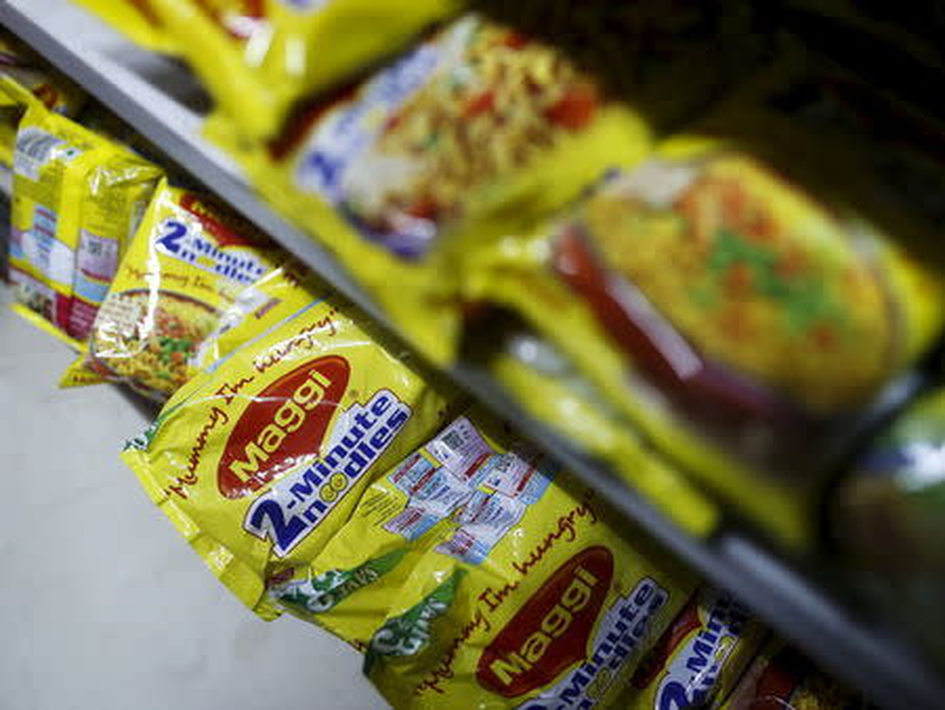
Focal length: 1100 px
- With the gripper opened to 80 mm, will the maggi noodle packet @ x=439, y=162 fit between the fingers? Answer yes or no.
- no
